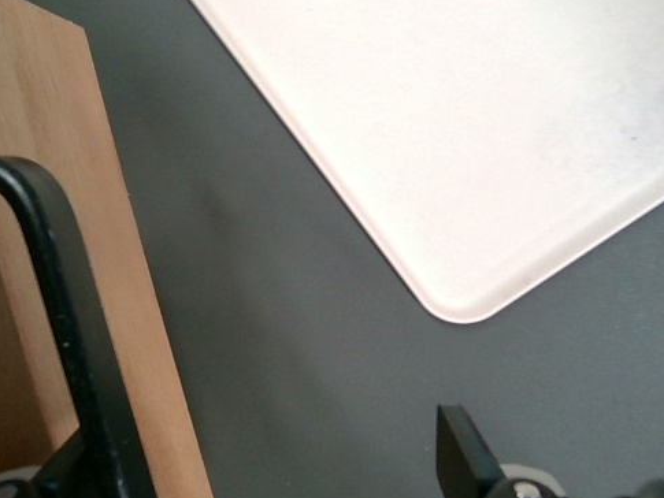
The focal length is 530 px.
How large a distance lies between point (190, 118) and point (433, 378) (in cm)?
26.6

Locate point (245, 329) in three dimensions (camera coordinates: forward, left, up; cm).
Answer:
(41.0, 6.7, -6.2)

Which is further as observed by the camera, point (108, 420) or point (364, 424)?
point (364, 424)

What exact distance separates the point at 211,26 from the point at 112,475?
0.34m

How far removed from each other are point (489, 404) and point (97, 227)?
0.31 m

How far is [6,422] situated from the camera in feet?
0.45

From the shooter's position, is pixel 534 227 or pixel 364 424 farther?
pixel 364 424

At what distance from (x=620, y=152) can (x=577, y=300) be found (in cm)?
10.6

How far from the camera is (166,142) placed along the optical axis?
1.282ft

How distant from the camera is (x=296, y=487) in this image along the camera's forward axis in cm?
42.8

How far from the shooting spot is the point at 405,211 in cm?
38.0

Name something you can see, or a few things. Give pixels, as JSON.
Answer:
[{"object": "dark wire handle", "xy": [71, 315]}]

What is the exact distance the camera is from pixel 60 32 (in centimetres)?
22.2

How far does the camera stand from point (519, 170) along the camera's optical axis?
36.9cm

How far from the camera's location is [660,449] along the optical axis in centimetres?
39.3

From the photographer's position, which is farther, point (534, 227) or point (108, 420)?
point (534, 227)

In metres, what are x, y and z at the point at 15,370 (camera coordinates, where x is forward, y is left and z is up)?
(0.146, 0.090, -0.035)

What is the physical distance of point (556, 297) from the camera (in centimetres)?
38.2
